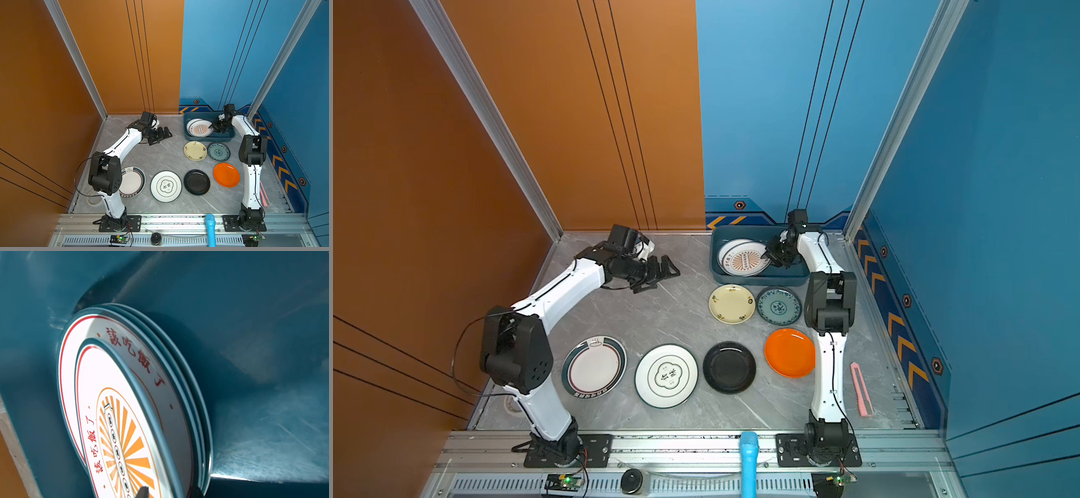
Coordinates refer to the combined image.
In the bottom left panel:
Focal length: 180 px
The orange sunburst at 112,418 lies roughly 8 centimeters from the fingertips.
